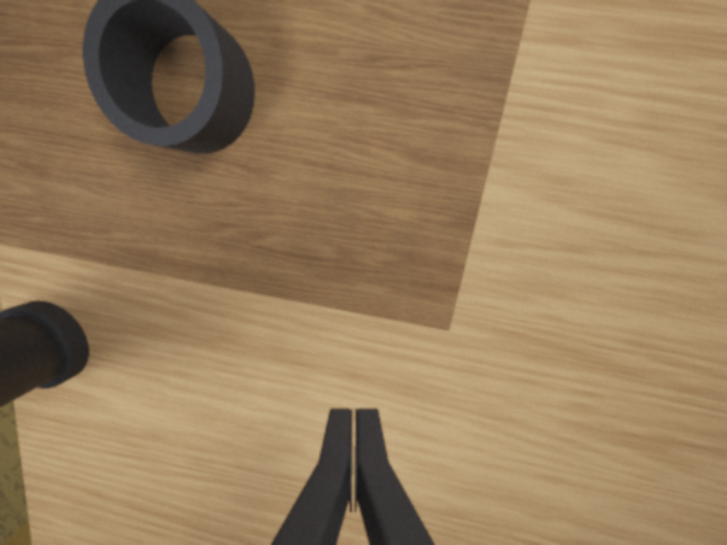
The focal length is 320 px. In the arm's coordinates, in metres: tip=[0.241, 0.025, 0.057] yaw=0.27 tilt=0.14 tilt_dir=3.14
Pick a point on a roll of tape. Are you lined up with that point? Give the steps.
Roll of tape: pixel (134, 56)
Going straight down, the gripper lands at: (377, 312)
Offset right in the picture ≈ -0.187 m
Offset up in the picture ≈ 0.199 m
Picture right, in the arm's axes = (cos(yaw), sin(yaw)) = (cos(0.27), sin(0.27)) = (0.964, 0.267)
Picture up, in the arm's axes = (-sin(yaw), cos(yaw)) = (-0.267, 0.964)
Move = offset right · picture right + offset up · picture up = -0.187 · (0.964, 0.267) + 0.199 · (-0.267, 0.964) = (-0.233, 0.142) m
Target = tip + move = (0.241, 0.025) + (-0.233, 0.142) = (0.008, 0.167) m
Length of the move = √((-0.233)² + 0.142²) = 0.273 m
Lined up (within 0.02 m)? 0.273 ≥ 0.02, so no
